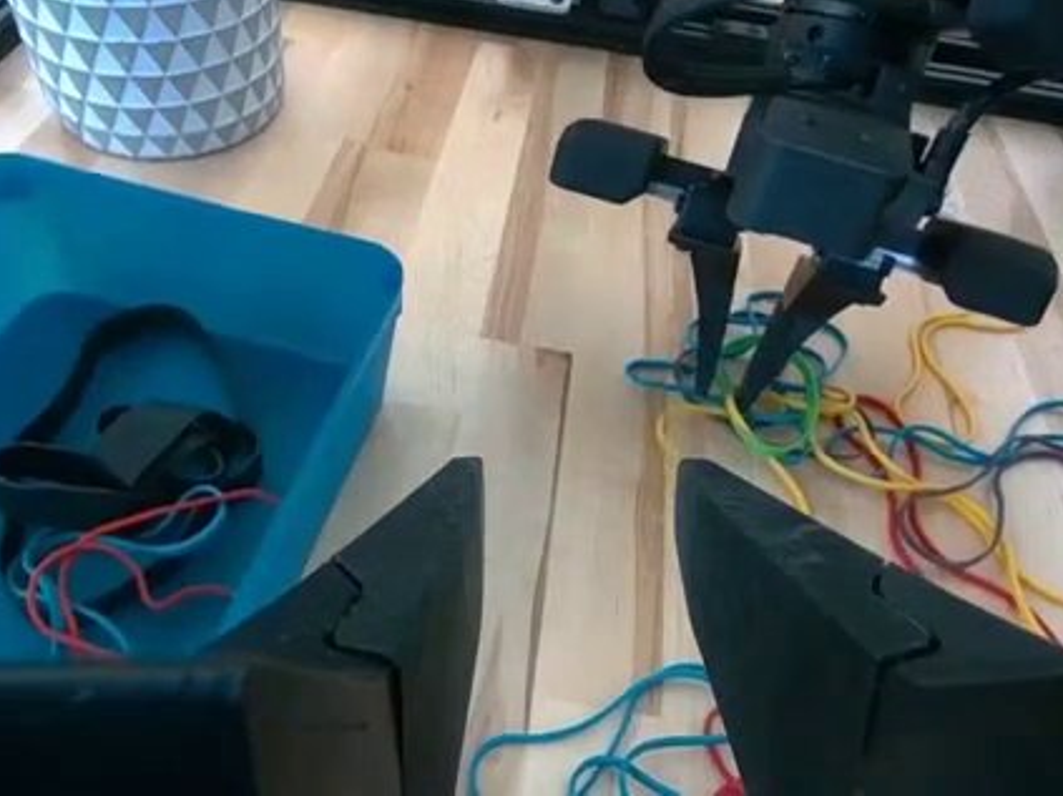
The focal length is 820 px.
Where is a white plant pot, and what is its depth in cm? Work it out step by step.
Position in the image: (141, 1)
Edge pixels: (18, 25), (277, 25)
Apparent span = 277 - 18 = 259 px
Real span ≈ 12.1 cm
Depth = focal length * real span / apparent span = 820 * 12.1 / 259 = 38.3 cm
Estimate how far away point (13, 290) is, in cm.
35.0
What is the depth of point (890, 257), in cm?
29.7
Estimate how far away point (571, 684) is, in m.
0.274
